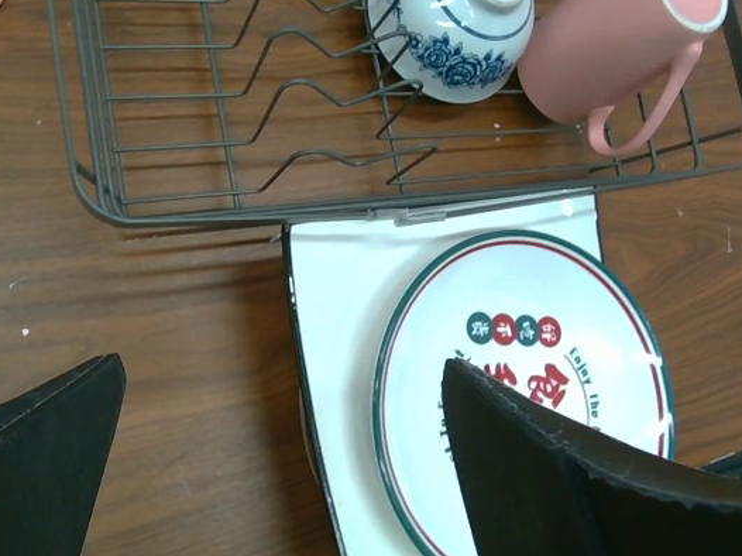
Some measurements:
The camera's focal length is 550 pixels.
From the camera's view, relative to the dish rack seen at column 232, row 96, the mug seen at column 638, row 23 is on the right.
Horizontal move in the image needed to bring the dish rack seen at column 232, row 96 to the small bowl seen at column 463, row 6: right.
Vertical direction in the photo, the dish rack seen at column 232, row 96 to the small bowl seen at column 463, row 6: up.
